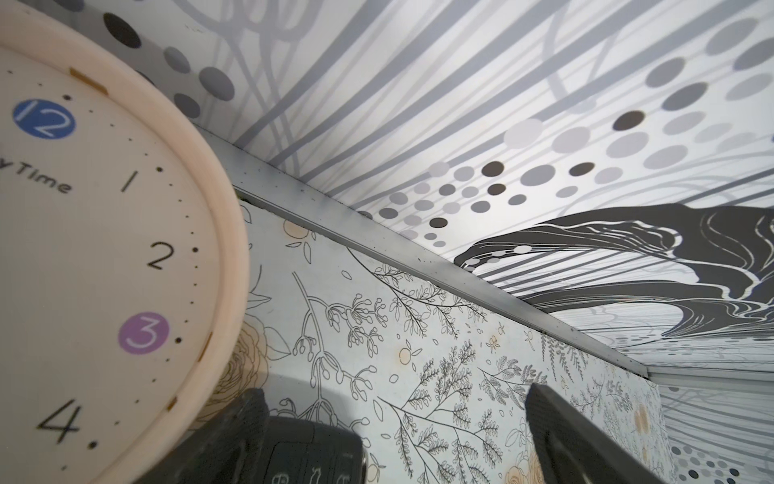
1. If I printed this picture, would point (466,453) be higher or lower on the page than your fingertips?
lower
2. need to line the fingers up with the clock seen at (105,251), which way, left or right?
left
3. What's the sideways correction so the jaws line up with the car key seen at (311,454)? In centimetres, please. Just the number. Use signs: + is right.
-3.1
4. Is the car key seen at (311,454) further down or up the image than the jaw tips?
down
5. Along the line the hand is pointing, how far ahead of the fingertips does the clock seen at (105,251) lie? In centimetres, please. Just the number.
0.6
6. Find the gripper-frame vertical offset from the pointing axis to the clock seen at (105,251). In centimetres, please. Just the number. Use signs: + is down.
-5.1
